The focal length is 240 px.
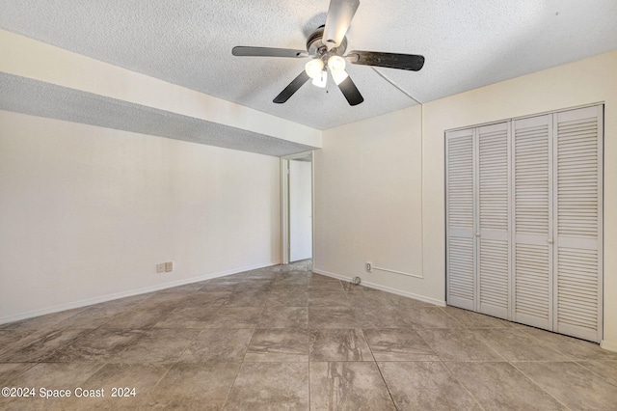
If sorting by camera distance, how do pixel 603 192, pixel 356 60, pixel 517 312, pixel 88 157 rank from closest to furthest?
pixel 356 60 < pixel 603 192 < pixel 517 312 < pixel 88 157

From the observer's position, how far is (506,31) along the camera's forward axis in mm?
1691

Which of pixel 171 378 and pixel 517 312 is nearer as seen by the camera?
pixel 171 378

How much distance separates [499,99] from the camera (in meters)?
2.42

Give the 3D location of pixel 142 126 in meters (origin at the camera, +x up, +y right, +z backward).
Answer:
(0.98, -2.08, -2.96)

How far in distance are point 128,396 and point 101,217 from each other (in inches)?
91.3

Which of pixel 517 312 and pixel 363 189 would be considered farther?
pixel 363 189

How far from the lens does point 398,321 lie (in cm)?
240

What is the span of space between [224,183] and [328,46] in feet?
9.94

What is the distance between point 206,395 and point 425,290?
2.52m

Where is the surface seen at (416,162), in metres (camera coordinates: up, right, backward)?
(0.54, 1.37, -2.99)

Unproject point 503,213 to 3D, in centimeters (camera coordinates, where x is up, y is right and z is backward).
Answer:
(-8, 200, -243)

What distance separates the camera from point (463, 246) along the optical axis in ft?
8.79

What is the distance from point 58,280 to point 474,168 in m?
4.80

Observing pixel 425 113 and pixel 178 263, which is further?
pixel 178 263

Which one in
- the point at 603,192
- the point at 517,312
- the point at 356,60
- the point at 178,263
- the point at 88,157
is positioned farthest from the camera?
the point at 178,263

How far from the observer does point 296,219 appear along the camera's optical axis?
4.94 metres

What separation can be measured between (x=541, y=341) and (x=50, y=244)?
4.96 metres

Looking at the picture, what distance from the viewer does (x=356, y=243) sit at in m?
3.61

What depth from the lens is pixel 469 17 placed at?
1.58m

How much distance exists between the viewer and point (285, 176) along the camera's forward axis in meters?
4.81

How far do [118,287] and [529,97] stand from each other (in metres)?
5.08

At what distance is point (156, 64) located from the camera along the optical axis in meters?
2.09
